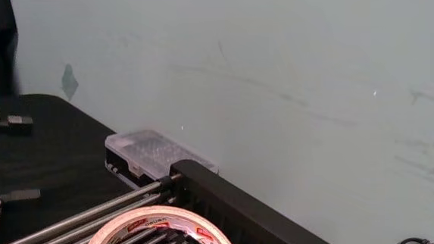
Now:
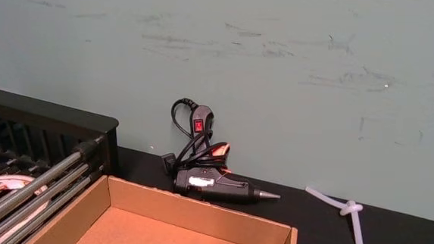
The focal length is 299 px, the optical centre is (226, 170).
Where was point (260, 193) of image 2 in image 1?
out of view
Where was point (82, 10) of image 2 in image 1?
[327, 113]
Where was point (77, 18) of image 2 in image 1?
[316, 118]
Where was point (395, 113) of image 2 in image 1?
out of view
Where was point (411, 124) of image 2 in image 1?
out of view
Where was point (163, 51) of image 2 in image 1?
[416, 181]
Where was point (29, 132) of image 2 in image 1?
[242, 234]
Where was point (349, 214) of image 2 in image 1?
out of view
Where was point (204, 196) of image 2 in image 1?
out of view
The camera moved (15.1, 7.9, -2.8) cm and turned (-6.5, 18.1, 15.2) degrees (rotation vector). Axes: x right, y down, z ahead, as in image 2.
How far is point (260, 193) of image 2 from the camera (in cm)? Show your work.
In image 1: out of view, so can't triangulate
Depth ~ 35.9 cm
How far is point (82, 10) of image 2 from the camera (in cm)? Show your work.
In image 1: (327, 113)
Lens distortion: small
Without the rotation = (327, 113) rotated by (6.5, -18.1, -15.2) degrees = (209, 68)
Disparity in x = 209 - 82 = 127 px
Pixels from centre = 209 - 226 = -17 px
Depth = (focal length * move right - pixels from centre * move ahead) / disparity = (299 * 15.1 - (-17) * (-2.8)) / 127 = (4514.9 - 47.6) / 127 = 4467.3 / 127 = 35.2 cm
